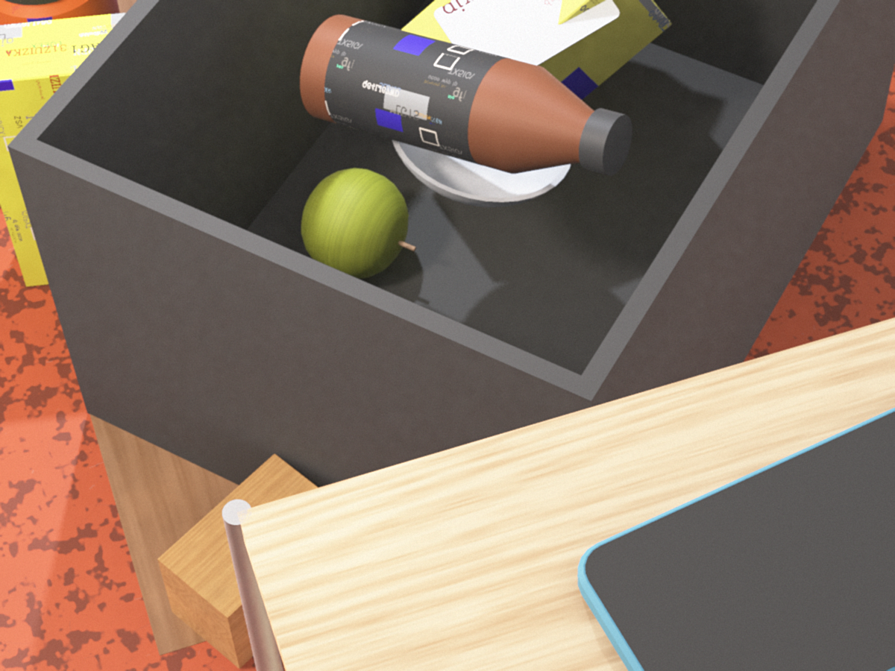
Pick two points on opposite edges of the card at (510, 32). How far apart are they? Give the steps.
Real size ~ 7.8 cm
Endpoints: (444, 32), (591, 32)
Size in pixels = 591 - 444 = 147 px
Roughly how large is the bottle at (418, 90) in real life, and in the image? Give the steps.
Real size ~ 17.3 cm
Endpoints: (302, 60), (629, 147)
Size in pixels = sqrt((629 - 302)**2 + (147 - 60)**2) = 338 px
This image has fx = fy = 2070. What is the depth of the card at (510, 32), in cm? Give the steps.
Depth = focal length * real size / size in pixels = 2070 * 7.8 / 147 = 109.8 cm
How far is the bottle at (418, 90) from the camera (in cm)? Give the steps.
Depth = focal length * real size / size in pixels = 2070 * 17.3 / 338 = 105.9 cm
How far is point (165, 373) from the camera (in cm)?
104.0
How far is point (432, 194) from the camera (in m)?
1.207
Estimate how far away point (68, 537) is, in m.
1.080
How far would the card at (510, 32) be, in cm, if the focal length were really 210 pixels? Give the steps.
Depth = focal length * real size / size in pixels = 210 * 7.8 / 147 = 11.1 cm
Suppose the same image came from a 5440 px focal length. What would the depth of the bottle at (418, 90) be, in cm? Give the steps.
Depth = focal length * real size / size in pixels = 5440 * 17.3 / 338 = 278.4 cm
